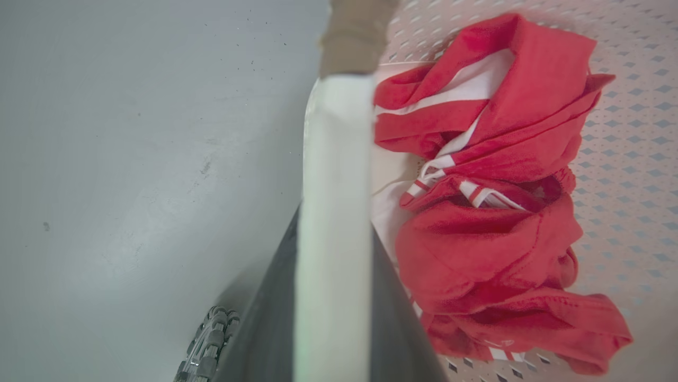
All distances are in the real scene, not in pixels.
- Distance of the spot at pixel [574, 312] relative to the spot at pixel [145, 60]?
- 53.8 cm
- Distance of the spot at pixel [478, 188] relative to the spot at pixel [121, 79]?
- 45.6 cm
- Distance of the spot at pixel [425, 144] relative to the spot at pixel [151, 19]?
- 40.2 cm
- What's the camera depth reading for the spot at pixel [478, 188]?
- 20.4 cm
